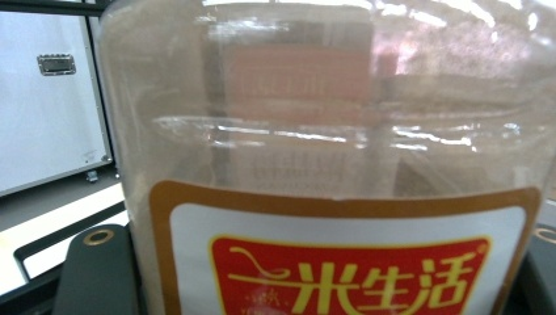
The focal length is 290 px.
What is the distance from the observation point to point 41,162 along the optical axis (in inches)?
61.66

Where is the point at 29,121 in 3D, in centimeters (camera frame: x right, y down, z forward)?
(-128.6, -19.0, 146.7)

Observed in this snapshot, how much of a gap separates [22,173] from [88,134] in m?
0.37

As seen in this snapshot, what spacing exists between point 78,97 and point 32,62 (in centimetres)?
25.3

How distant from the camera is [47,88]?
58.35 inches

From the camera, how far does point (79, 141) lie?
5.508 ft

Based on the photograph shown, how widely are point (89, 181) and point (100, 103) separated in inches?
19.29

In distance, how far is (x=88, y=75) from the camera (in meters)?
1.61

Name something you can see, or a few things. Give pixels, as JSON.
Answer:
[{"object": "jar", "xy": [328, 131]}]

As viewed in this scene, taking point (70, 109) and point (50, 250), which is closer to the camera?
point (50, 250)

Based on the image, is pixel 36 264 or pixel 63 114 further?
pixel 63 114

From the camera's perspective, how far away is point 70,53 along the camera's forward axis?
1.51 meters

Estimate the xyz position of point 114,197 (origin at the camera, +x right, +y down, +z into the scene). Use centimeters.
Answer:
(-34.9, 8.5, 60.9)

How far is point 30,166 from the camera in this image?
1.53 meters

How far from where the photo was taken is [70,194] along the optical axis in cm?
160.8

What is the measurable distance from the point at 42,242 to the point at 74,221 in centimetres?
37.5

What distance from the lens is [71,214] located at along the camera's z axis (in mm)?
547
